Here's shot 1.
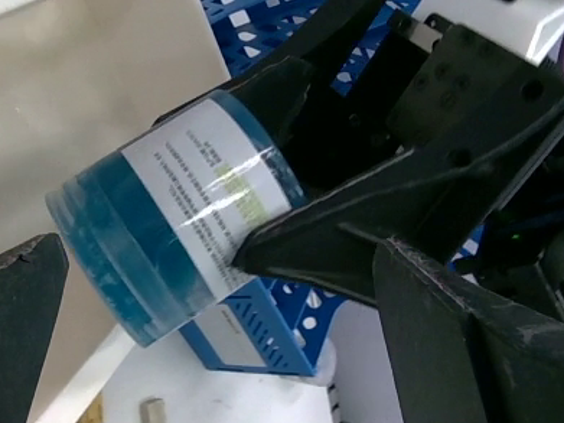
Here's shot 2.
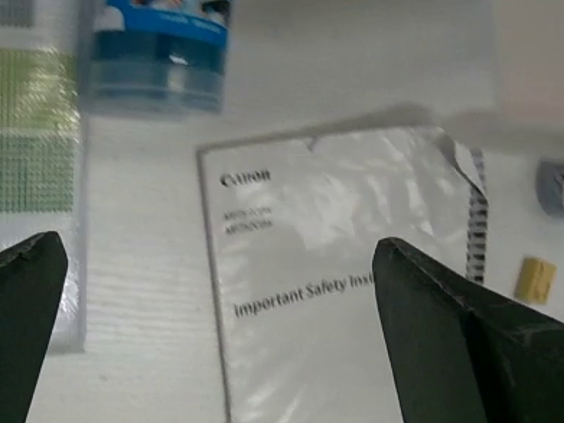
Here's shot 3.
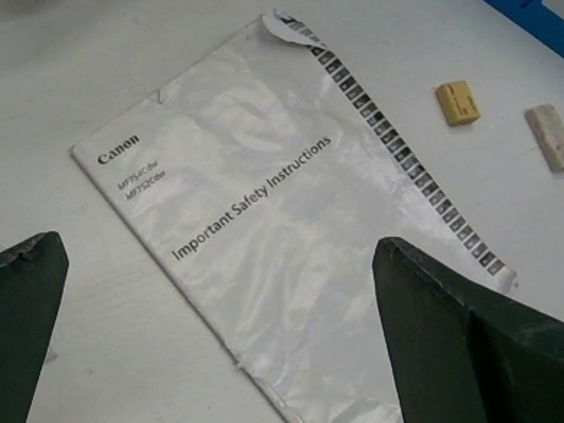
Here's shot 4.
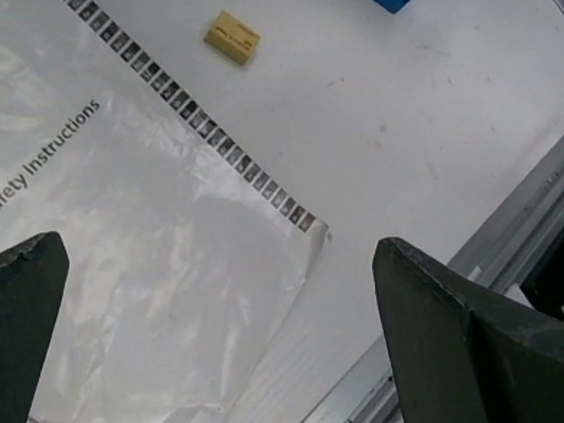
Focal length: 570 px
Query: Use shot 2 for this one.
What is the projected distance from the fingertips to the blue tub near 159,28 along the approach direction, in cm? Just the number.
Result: 12.3
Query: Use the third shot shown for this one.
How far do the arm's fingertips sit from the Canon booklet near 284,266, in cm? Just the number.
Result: 21.9
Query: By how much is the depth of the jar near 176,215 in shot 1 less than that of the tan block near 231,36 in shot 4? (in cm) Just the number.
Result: 20.9
